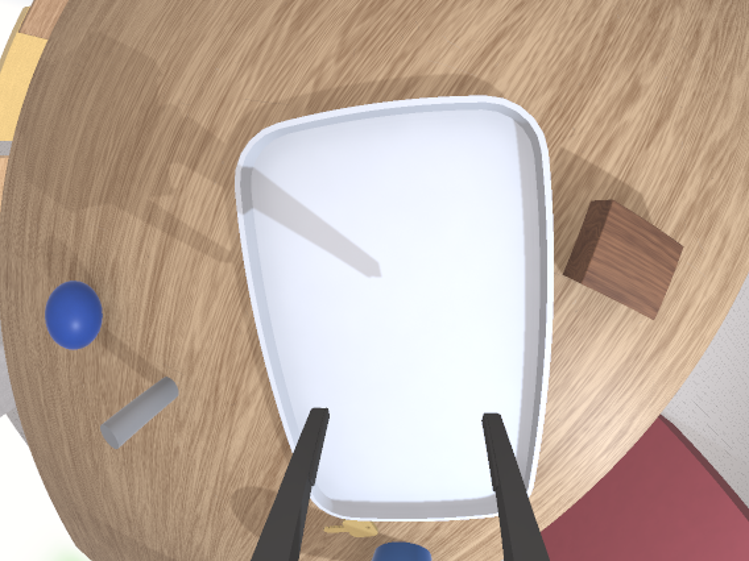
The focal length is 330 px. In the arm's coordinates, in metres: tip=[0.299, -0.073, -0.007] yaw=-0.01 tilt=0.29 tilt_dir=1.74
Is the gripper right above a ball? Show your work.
Ball: pixel (73, 315)
Where the gripper would land: (412, 360)
Error right in the picture ≈ -0.253 m
Error up in the picture ≈ 0.026 m
Picture right, in the arm's axes = (cos(yaw), sin(yaw)) = (cos(-0.01), sin(-0.01)) = (1.000, -0.010)
Picture up, in the arm's axes = (-sin(yaw), cos(yaw)) = (0.010, 1.000)
Move = error right * picture right + error up * picture up = -0.253 * (1.000, -0.010) + 0.026 * (0.010, 1.000) = (-0.253, 0.029) m
Goal = tip + move = (0.299, -0.073) + (-0.253, 0.029) = (0.046, -0.044) m
Distance to move = sqrt((-0.253)^2 + 0.029^2) = 0.255 m
Lined up (within 0.02 m)? 0.255 >= 0.02, so no
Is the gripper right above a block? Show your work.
Block: pixel (624, 257)
Where the gripper would land: (412, 360)
Error right in the picture ≈ 0.106 m
Error up in the picture ≈ 0.069 m
Picture right, in the arm's axes = (cos(yaw), sin(yaw)) = (cos(-0.01), sin(-0.01)) = (1.000, -0.010)
Picture up, in the arm's axes = (-sin(yaw), cos(yaw)) = (0.010, 1.000)
Move = error right * picture right + error up * picture up = 0.106 * (1.000, -0.010) + 0.069 * (0.010, 1.000) = (0.107, 0.068) m
Goal = tip + move = (0.299, -0.073) + (0.107, 0.068) = (0.406, -0.005) m
Distance to move = sqrt(0.107^2 + 0.068^2) = 0.127 m
Lined up (within 0.02 m)? 0.127 >= 0.02, so no
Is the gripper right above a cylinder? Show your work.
Cylinder: pixel (139, 412)
Where the gripper would land: (412, 360)
Error right in the picture ≈ -0.186 m
Error up in the picture ≈ -0.040 m
Picture right, in the arm's axes = (cos(yaw), sin(yaw)) = (cos(-0.01), sin(-0.01)) = (1.000, -0.010)
Picture up, in the arm's axes = (-sin(yaw), cos(yaw)) = (0.010, 1.000)
Move = error right * picture right + error up * picture up = -0.186 * (1.000, -0.010) + (-0.040) * (0.010, 1.000) = (-0.186, -0.038) m
Goal = tip + move = (0.299, -0.073) + (-0.186, -0.038) = (0.113, -0.111) m
Distance to move = sqrt((-0.186)^2 + (-0.038)^2) = 0.190 m
Lined up (within 0.02 m)? 0.190 >= 0.02, so no
